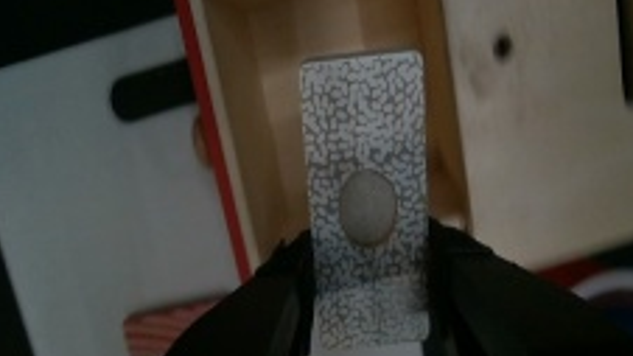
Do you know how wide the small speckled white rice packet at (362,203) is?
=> 3.4 centimeters
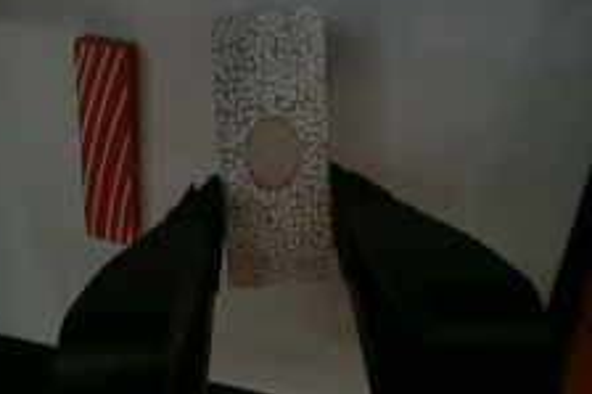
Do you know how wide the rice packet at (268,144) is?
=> 3.4 centimeters
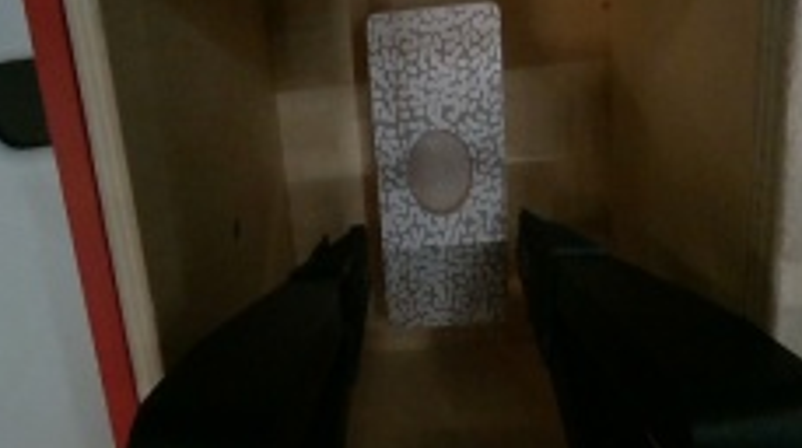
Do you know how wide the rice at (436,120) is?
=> 3.4 centimeters
